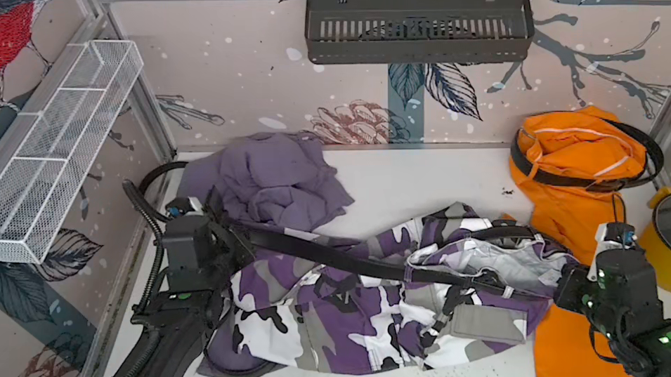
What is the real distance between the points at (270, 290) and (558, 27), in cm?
76.5
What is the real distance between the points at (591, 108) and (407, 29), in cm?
48.3
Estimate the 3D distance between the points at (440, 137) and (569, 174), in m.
0.330
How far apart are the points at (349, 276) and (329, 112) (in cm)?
44.4
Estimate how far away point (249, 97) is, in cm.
117.3
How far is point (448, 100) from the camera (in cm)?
119.2
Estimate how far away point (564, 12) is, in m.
1.029
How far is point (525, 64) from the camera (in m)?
1.120
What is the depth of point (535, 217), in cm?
109.5
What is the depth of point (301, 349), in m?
0.871
